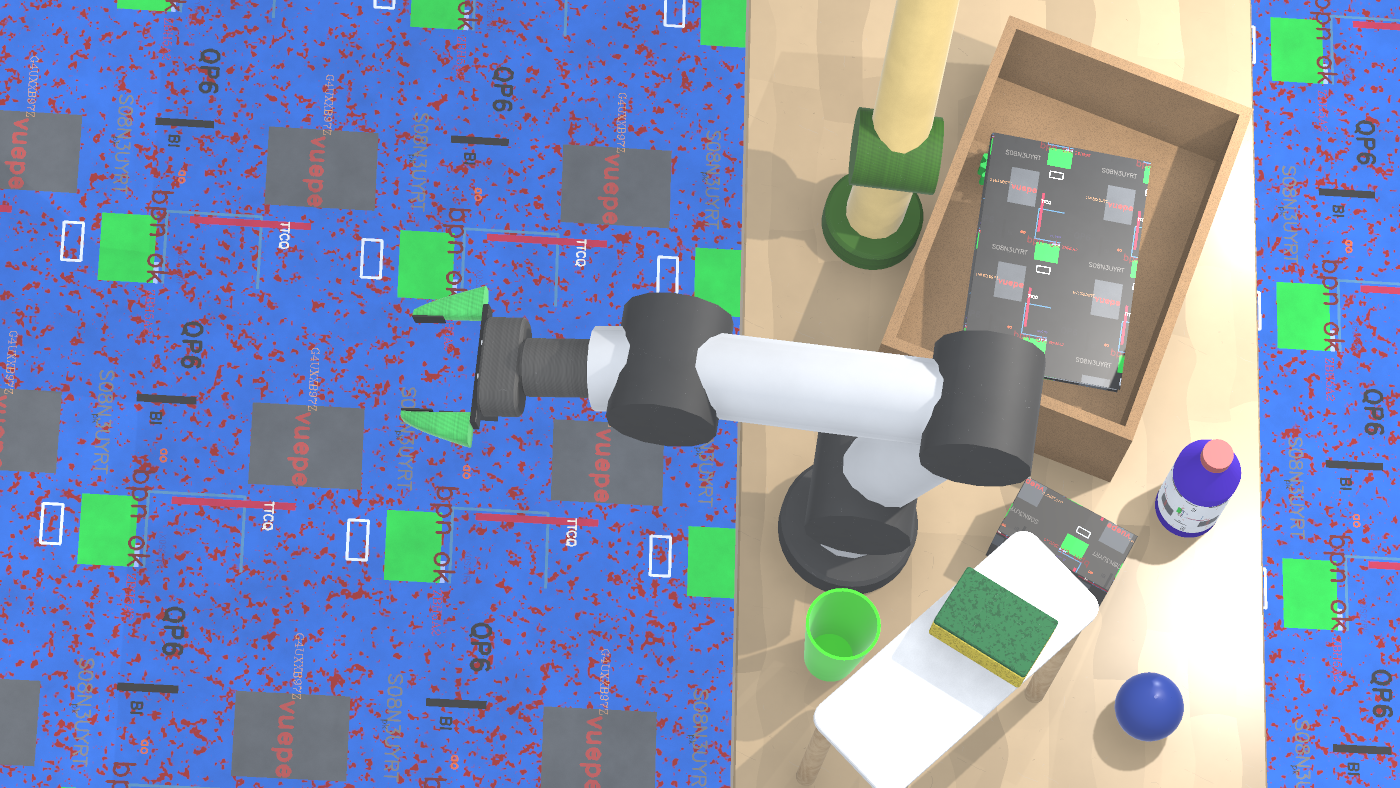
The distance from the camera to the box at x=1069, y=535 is 466 cm.
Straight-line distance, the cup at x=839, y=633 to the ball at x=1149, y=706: 31 cm.
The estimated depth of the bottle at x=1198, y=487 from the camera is 464 cm.
